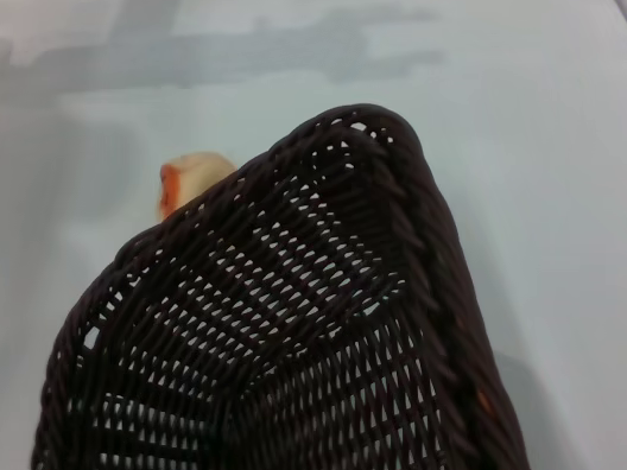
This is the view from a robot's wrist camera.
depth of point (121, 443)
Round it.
32 cm
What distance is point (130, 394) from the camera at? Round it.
33 cm
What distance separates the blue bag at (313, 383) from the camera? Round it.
not found
